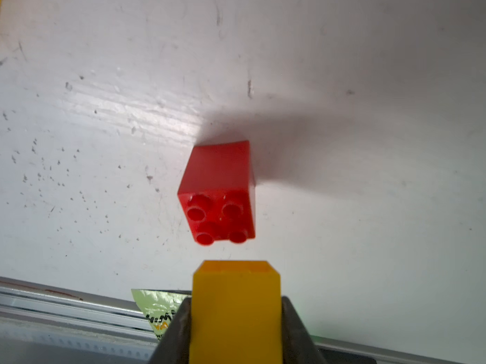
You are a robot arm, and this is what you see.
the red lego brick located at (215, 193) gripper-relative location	1 centimetre left, then 4 centimetres up, then 3 centimetres forward.
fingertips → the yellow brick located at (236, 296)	2 centimetres.
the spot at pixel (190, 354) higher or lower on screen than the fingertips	Lower.
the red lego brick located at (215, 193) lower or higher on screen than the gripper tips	Higher.
